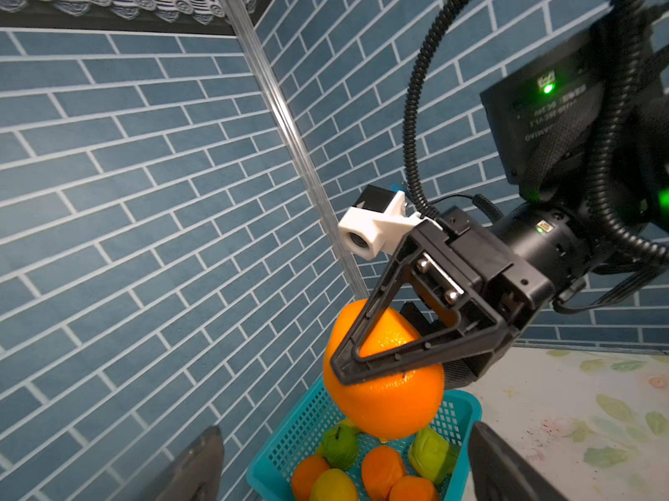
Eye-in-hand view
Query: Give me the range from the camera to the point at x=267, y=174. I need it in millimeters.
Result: ~719 millimeters
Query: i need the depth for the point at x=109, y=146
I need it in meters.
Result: ~0.505 meters
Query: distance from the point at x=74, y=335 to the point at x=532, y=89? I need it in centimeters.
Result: ~60.2 centimeters
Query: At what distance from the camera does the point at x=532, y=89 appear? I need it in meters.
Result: ~0.151 meters
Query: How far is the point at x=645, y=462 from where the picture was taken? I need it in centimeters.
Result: ~33.5 centimeters
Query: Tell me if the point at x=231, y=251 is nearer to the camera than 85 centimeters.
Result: Yep
